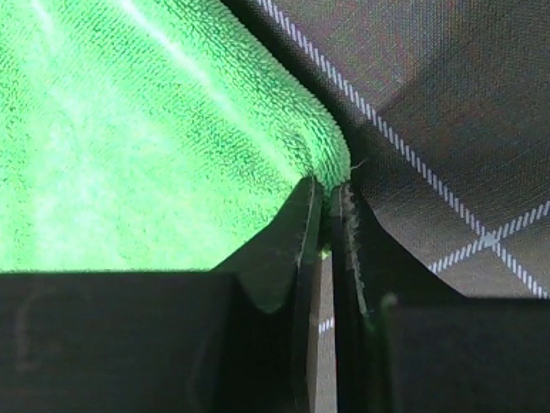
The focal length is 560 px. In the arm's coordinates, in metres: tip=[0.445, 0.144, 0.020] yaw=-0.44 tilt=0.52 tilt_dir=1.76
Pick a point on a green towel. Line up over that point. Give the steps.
Green towel: pixel (83, 114)
Where the gripper would land: (333, 182)
Offset right in the image ≈ -0.074 m
Offset up in the image ≈ 0.012 m
Image right, in the arm's axes = (cos(yaw), sin(yaw)) = (cos(-0.44), sin(-0.44)) = (0.905, -0.426)
Image up, in the arm's axes = (-sin(yaw), cos(yaw)) = (0.426, 0.905)
Move = offset right × image right + offset up × image up = -0.074 × (0.905, -0.426) + 0.012 × (0.426, 0.905) = (-0.062, 0.042) m
Goal = tip + move = (0.445, 0.144) + (-0.062, 0.042) = (0.383, 0.186) m
Distance to move = √((-0.062)² + 0.042²) = 0.075 m
Lined up before moving (within 0.02 m)? 0.075 ≥ 0.02, so no
